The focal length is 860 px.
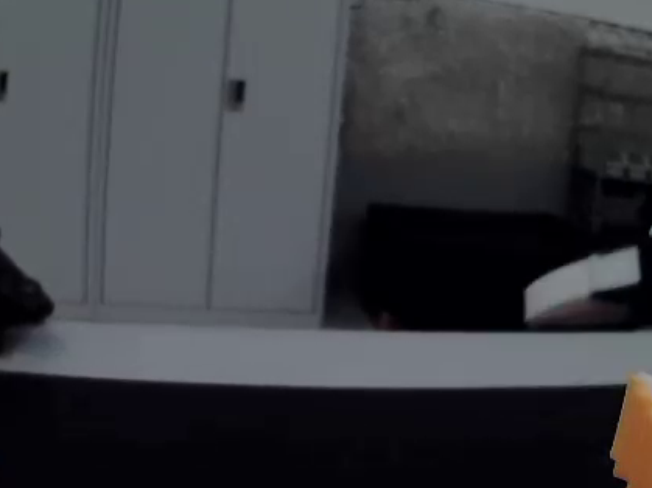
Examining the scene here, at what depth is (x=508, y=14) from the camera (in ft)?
13.581

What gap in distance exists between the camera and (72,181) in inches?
135.37

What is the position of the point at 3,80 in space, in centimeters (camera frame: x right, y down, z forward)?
(-133.5, -68.7, 329.1)

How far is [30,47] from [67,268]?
0.957 m

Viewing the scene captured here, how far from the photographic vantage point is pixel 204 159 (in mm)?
3507

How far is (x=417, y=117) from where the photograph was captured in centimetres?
417.8

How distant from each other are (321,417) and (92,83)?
2829 millimetres

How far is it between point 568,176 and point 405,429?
381.8 centimetres

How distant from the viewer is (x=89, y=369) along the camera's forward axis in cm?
93.1

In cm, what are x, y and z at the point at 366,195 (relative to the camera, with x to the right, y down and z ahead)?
(19.9, -24.1, 422.7)

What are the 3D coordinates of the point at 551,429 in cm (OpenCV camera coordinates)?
(23.1, 18.9, 83.2)

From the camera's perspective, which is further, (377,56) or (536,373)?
(377,56)

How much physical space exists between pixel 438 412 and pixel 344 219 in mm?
3385

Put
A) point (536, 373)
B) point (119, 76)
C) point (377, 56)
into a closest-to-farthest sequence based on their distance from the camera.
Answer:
point (536, 373), point (119, 76), point (377, 56)

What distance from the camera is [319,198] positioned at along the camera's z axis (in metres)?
3.615

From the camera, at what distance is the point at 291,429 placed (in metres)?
0.786

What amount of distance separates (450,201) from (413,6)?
39.41 inches

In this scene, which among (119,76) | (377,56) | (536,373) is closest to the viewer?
(536,373)

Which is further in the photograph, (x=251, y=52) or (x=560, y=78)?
(x=560, y=78)

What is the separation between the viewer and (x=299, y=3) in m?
3.423

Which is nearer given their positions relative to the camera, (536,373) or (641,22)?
(536,373)

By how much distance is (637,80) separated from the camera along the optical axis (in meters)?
4.335

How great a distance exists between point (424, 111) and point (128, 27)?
1.558 metres
